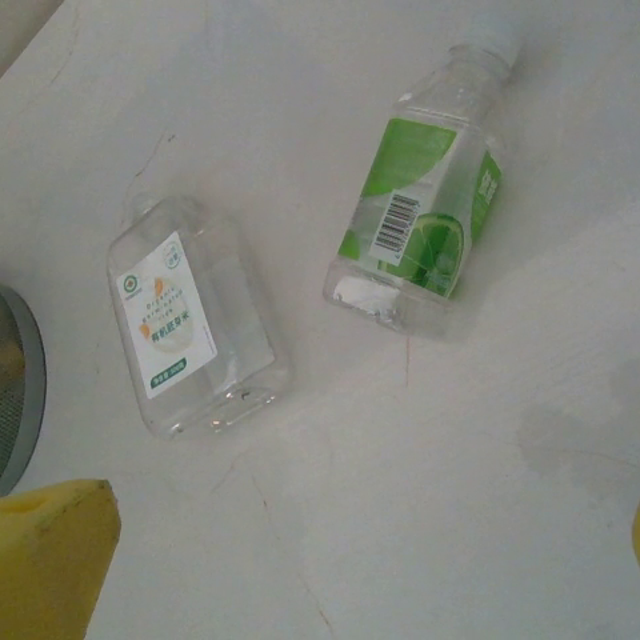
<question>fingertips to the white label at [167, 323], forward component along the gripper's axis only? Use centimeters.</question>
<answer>The along-axis distance from the fingertips to the white label at [167, 323] works out to 21.0cm.</answer>
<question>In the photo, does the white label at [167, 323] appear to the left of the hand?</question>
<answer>Yep.</answer>
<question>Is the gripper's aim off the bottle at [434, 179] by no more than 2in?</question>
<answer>Yep.</answer>
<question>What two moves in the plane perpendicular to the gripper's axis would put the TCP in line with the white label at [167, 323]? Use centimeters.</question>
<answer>To line the gripper up with the white label at [167, 323] in its own frame, it should move 12.4cm to the left and 7.1cm down.</answer>
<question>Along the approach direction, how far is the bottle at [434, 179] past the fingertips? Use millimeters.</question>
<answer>The fingertips would come level with the bottle at [434, 179] after a forward move of 175mm.</answer>
